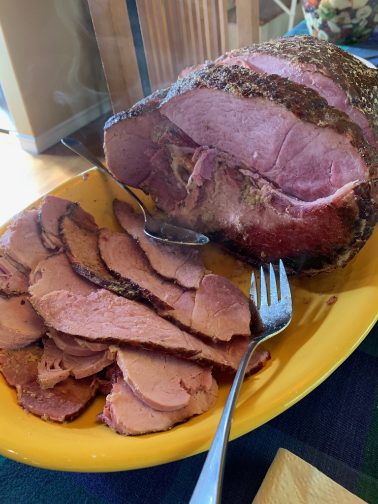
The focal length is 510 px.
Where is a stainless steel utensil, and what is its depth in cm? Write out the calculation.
Pixel: (149, 221)
Opposite edges: (63, 138), (204, 244)
Span in the image = √((204 - 63)² + (244 - 138)²) = 176 px
Real span ≈ 15.7 cm
Depth = focal length · real span / span in the image = 510 · 15.7 / 176 = 45.5 cm
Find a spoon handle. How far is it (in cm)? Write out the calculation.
Pixel: (101, 167)
Opposite edges: (66, 137), (148, 211)
Span in the image = √((148 - 66)² + (211 - 137)²) = 110 px
Real span ≈ 10.9 cm
Depth = focal length · real span / span in the image = 510 · 10.9 / 110 = 50.5 cm
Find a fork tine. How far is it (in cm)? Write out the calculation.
Pixel: (285, 287)
Opposite edges: (280, 259), (288, 308)
Span in the image = √((288 - 280)² + (308 - 259)²) = 50 px
Real span ≈ 3.6 cm
Depth = focal length · real span / span in the image = 510 · 3.6 / 50 = 36.7 cm
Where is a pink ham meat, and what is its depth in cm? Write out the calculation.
Pixel: (138, 328)
Opposite edges: (30, 299), (265, 364)
Span in the image = √((265 - 30)² + (364 - 299)²) = 244 px
Real span ≈ 16.7 cm
Depth = focal length · real span / span in the image = 510 · 16.7 / 244 = 34.9 cm
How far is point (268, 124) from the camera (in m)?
0.361
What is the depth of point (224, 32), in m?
0.633
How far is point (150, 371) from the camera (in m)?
0.328
